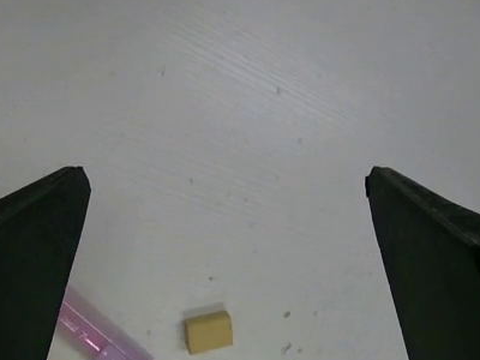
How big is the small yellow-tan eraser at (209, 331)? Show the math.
Actual span ≈ 3.2 cm
Edge pixels: (186, 337), (230, 327)
Span in pixels = √((230 − 186)² + (337 − 327)²) = 45 px
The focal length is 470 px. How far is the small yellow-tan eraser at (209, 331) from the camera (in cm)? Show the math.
Depth = focal length × actual span / span in pixels = 470 × 3.2 / 45 = 33.4 cm
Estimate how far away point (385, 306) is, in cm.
39.3
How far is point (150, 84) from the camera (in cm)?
32.6
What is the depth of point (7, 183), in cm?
29.8
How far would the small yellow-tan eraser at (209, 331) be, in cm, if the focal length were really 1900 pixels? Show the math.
Depth = focal length × actual span / span in pixels = 1900 × 3.2 / 45 = 135.1 cm
